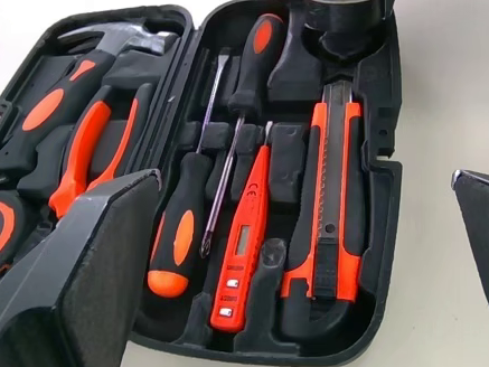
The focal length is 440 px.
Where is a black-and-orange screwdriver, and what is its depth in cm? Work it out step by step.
Location: (246, 234)
Edge pixels: (232, 223), (265, 230)
Span in the image = √((265 − 232)² + (230 − 223)²) = 34 px
Actual span ≈ 1.8 cm
Distance from the camera = focal length × actual span ÷ span in the image = 440 × 1.8 ÷ 34 = 23.3 cm
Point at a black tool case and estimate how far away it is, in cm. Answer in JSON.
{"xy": [172, 323], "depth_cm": 22.1}
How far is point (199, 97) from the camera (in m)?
0.298
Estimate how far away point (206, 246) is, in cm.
23.7
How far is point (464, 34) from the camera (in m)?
0.302
